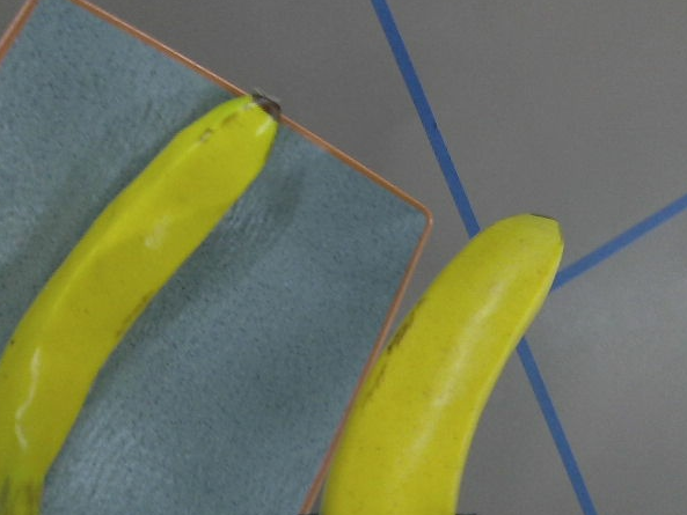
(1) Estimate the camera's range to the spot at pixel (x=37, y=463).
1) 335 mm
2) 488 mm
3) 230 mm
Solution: 3
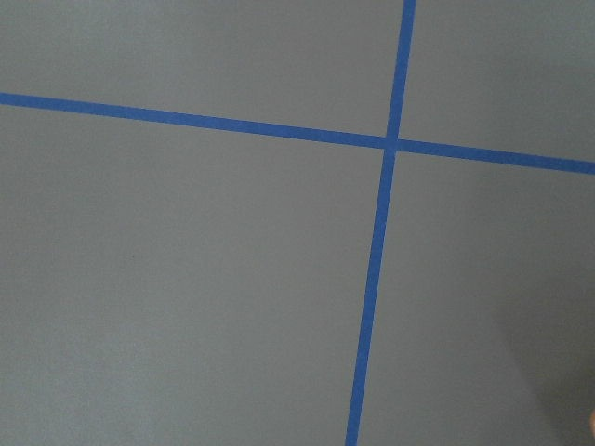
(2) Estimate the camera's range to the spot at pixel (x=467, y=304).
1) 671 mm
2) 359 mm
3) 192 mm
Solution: 2
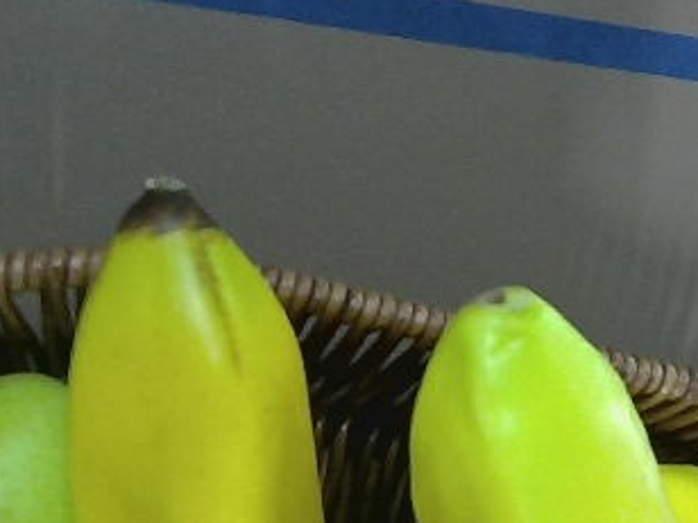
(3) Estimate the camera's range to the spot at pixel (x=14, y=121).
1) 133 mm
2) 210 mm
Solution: 2
